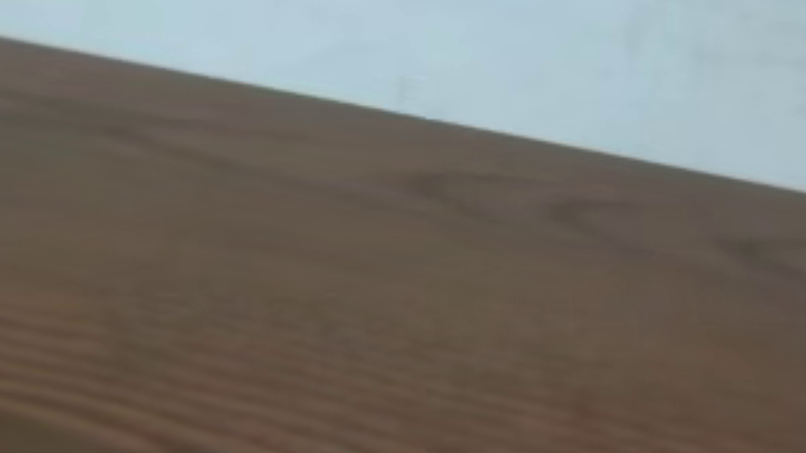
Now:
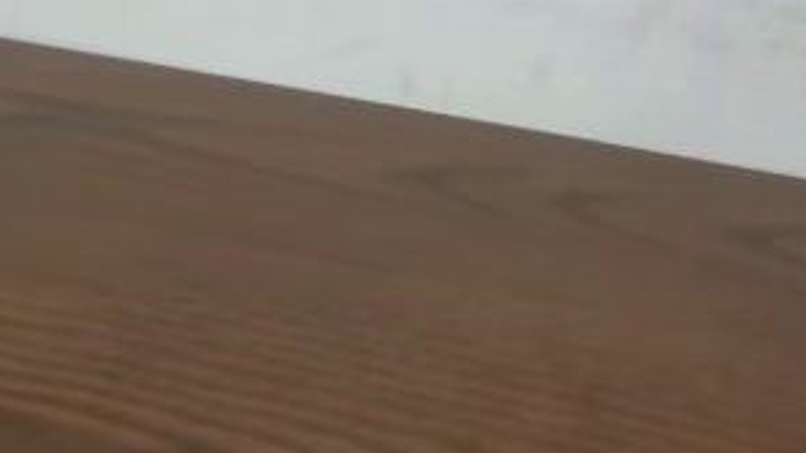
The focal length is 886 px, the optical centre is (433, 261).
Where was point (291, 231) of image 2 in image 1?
[285, 236]
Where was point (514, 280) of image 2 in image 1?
[507, 288]
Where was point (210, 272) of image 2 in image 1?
[203, 275]
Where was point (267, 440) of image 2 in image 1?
[258, 444]
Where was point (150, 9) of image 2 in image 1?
[147, 11]
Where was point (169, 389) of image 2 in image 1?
[161, 391]
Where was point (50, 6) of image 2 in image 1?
[46, 7]
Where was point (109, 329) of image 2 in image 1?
[101, 331]
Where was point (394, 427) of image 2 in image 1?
[386, 433]
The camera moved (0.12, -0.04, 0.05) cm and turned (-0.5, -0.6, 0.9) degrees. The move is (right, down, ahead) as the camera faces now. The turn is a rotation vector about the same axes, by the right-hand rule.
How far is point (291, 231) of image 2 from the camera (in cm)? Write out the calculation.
Match in image 1: (285, 236)
Lens distortion: small
With the camera's turn undone = (285, 236) rotated by (0.5, 0.6, -0.9) degrees = (294, 231)
Parallax in x = 294 − 291 = 3 px, too small to triangulate
Depth by eye ≈ 45.9 cm
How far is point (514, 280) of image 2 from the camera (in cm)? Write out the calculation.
Match in image 1: (507, 288)
Lens distortion: small
With the camera's turn undone = (507, 288) rotated by (0.5, 0.6, -0.9) degrees = (517, 279)
Parallax in x = 517 − 514 = 3 px, too small to triangulate
Depth by eye ≈ 44.9 cm
